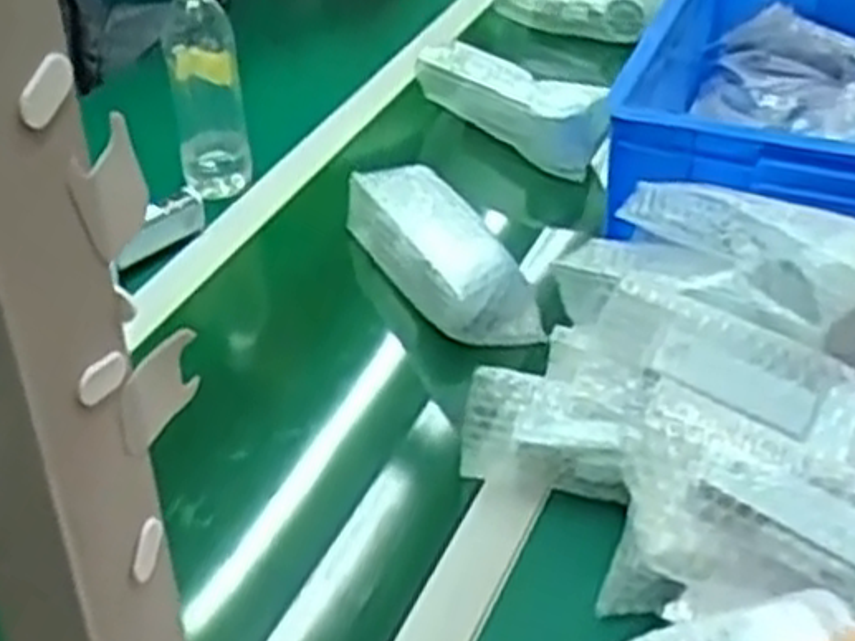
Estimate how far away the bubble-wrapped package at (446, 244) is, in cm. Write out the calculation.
Endpoints: (371, 170), (518, 345)
Physical span ≈ 18.9 cm
Apparent span = √((518 - 371)² + (345 - 170)²) = 229 px
Focal length ≈ 1150 px
Depth = focal length · physical span / apparent span = 1150 · 18.9 / 229 = 94.9 cm
